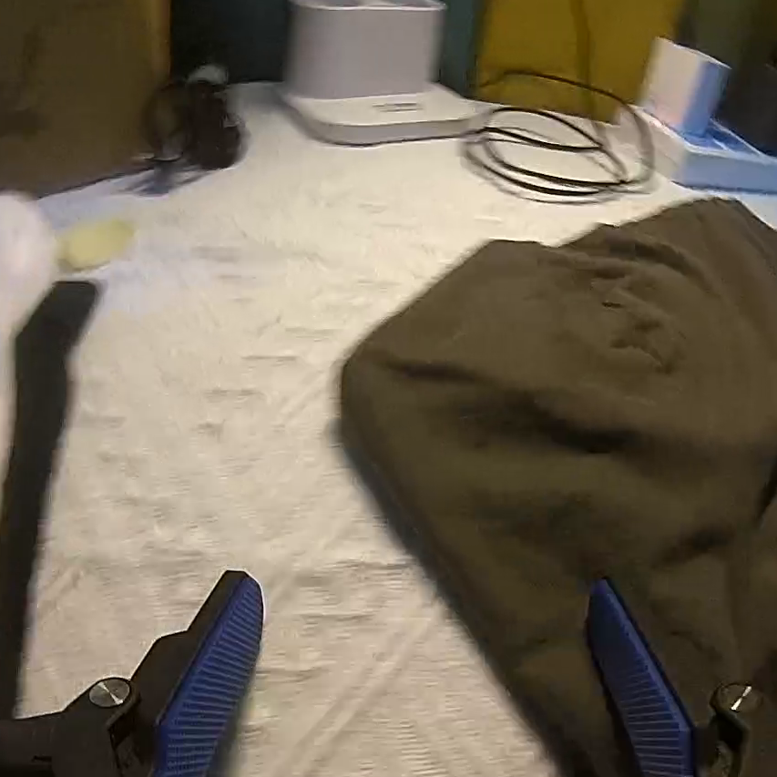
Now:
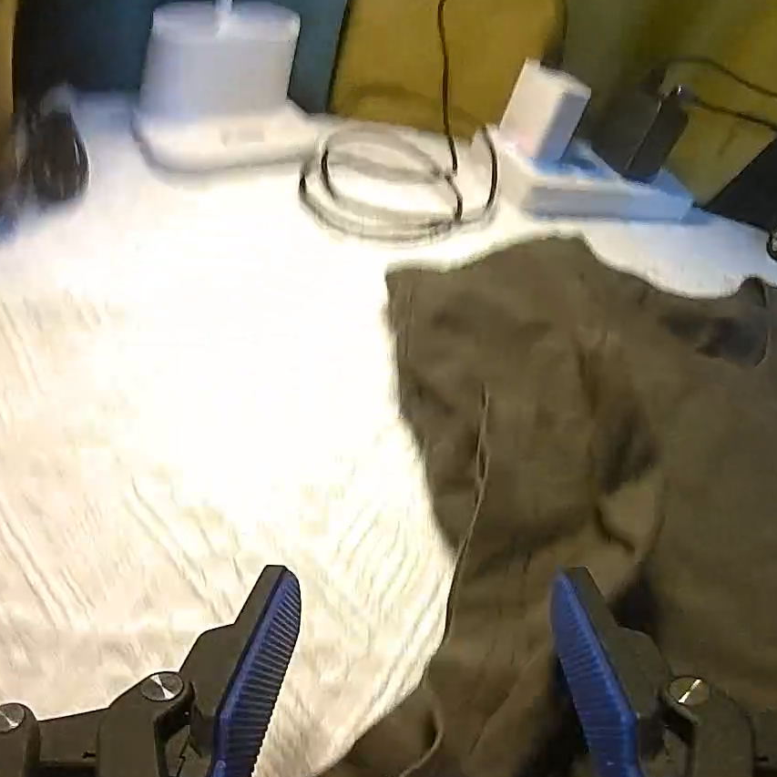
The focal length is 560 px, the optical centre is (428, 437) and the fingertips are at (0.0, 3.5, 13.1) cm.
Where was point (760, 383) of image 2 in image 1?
out of view
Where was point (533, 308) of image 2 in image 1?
[709, 264]
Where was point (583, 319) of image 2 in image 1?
[756, 275]
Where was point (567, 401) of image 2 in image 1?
[746, 353]
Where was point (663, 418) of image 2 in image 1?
out of view
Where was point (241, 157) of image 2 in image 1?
[399, 128]
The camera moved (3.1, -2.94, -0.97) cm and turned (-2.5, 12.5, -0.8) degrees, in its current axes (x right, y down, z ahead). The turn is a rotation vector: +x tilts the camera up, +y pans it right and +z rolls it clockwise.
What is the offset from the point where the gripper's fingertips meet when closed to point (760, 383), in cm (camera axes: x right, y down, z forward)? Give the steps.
Match in image 1: out of view, so can't triangulate
Estimated depth ≈ 29.3 cm
Right of the camera ≈ 20.0 cm
Down from the camera ≈ -3.3 cm
From the fingertips = (right, down, depth) - fingertips = (20.0, -3.3, 29.3) - (0.0, 3.5, 13.1) = (20.0, -6.8, 16.2) cm
Between the fingers? no
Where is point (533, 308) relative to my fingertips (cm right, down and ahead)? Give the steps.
Match in image 1: (709, 264)
Lens distortion: too large to triangulate
Estimated depth ≈ 24.2 cm
Right of the camera ≈ 4.7 cm
Down from the camera ≈ -5.7 cm
From the fingertips = (right, down, depth) - fingertips = (4.7, -5.7, 24.2) - (0.0, 3.5, 13.1) = (4.7, -9.2, 11.1) cm
Between the fingers? no
